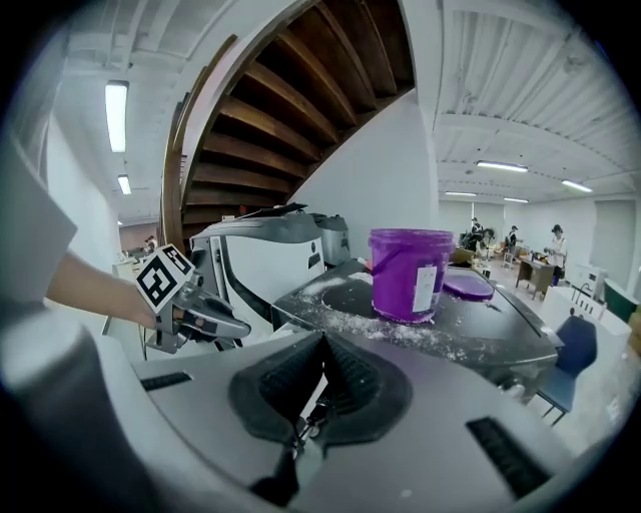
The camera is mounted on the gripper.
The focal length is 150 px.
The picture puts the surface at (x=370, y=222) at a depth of 1.54 meters.
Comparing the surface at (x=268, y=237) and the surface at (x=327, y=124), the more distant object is the surface at (x=327, y=124).
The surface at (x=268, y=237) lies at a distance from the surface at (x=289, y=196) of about 1.54 meters.
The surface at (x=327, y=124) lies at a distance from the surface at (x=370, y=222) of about 1.08 meters.
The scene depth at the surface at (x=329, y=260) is 1.24 meters.
